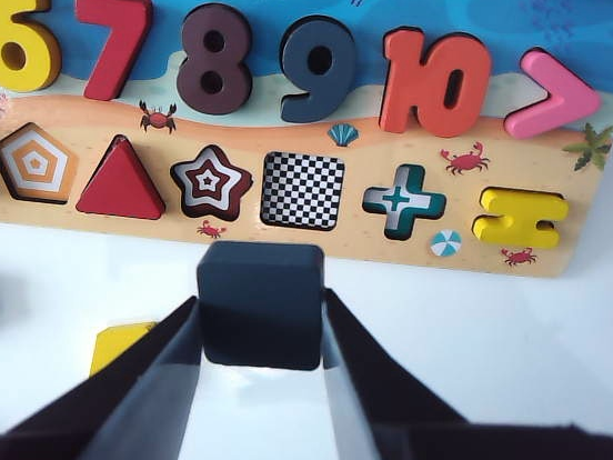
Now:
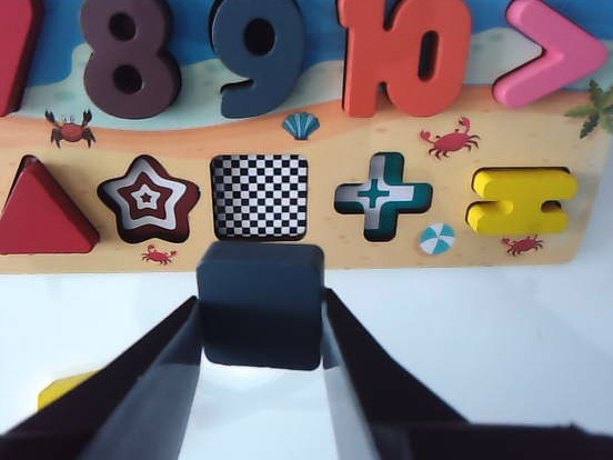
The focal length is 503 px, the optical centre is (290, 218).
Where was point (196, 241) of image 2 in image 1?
[243, 222]
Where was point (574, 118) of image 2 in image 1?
[571, 153]
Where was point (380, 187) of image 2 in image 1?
[402, 193]
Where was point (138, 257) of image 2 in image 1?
[194, 229]
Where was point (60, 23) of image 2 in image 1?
[164, 33]
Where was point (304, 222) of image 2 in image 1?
[335, 217]
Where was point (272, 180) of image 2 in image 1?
[313, 178]
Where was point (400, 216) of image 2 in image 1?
[416, 220]
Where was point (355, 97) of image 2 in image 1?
[391, 116]
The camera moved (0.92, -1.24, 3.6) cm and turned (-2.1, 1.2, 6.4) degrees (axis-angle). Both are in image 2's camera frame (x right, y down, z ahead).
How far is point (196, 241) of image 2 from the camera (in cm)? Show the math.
Same point in image 1: (243, 222)
Lens distortion: small
With the camera's turn undone = (243, 222) rotated by (2.1, -1.2, -6.4) degrees = (232, 209)
Disparity in x = 232 - 196 = 36 px
Pixels from centre = 232 - 290 = -58 px
Depth = (focal length * move right - pixels from centre * move ahead) / disparity = (503 * 0.92 - (-58) * 3.6) / 36 = (462.76 - (-208.8)) / 36 = 671.56 / 36 = 18.7 cm
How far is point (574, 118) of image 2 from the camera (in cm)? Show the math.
Same point in image 1: (571, 153)
Lens distortion: small
With the camera's turn undone = (571, 153) rotated by (2.1, -1.2, -6.4) degrees = (549, 105)
Disparity in x = 549 - 574 = -25 px
Pixels from centre = 549 - 290 = 259 px
Depth = (focal length * move right - pixels from centre * move ahead) / disparity = (503 * 0.92 - 259 * 3.6) / (-25) = (462.76 - 932.4) / (-25) = -469.64 / (-25) = 18.8 cm
